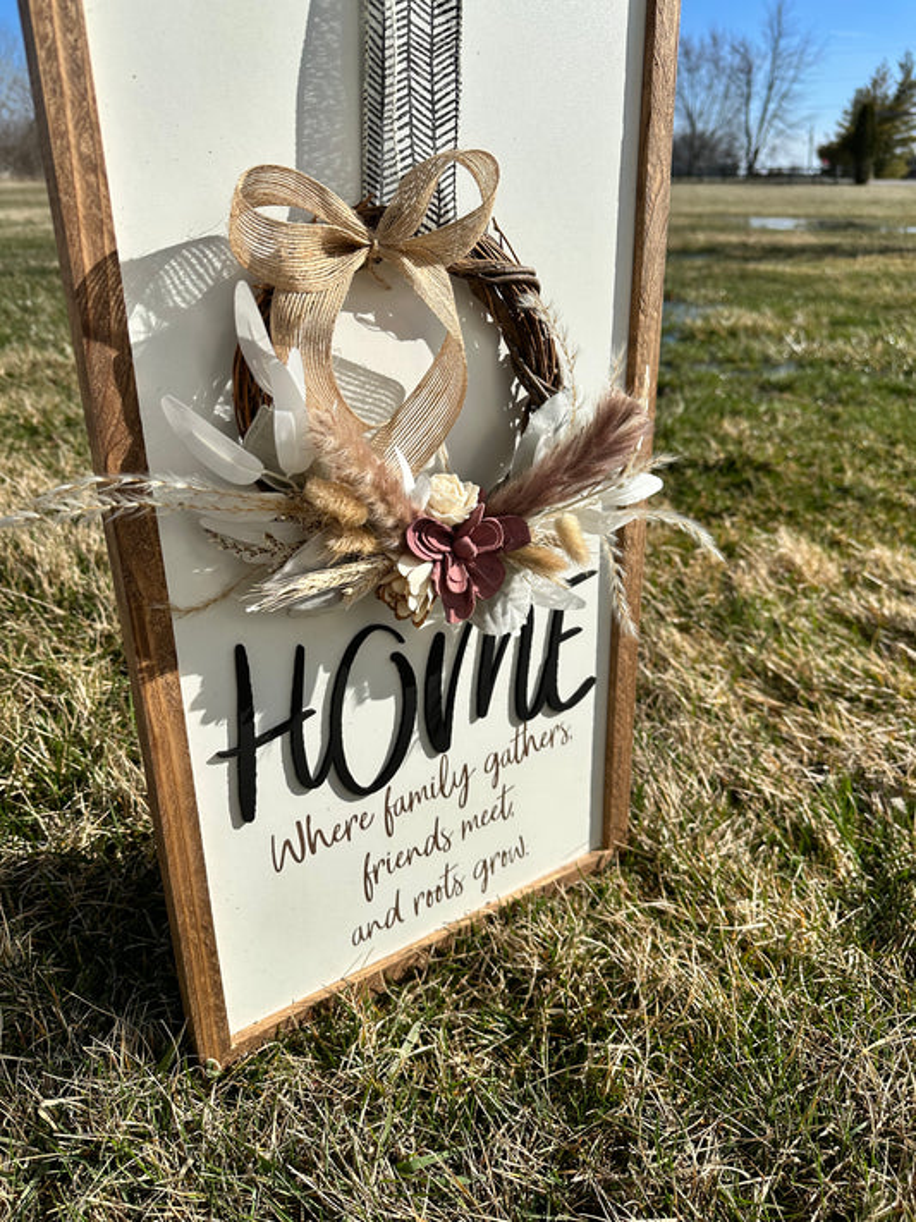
Quick check: the white feather at <255, 337> wider than 3 centimeters? -> no
